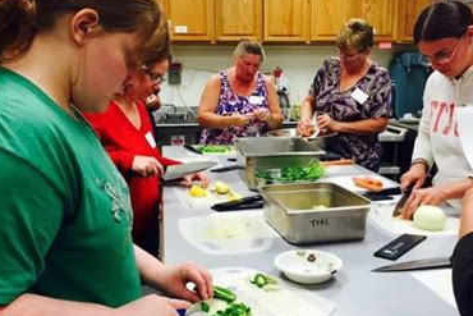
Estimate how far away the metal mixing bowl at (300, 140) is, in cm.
287.1
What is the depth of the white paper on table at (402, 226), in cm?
161.2
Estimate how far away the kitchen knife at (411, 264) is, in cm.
125.7
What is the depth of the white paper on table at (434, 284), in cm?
117.0
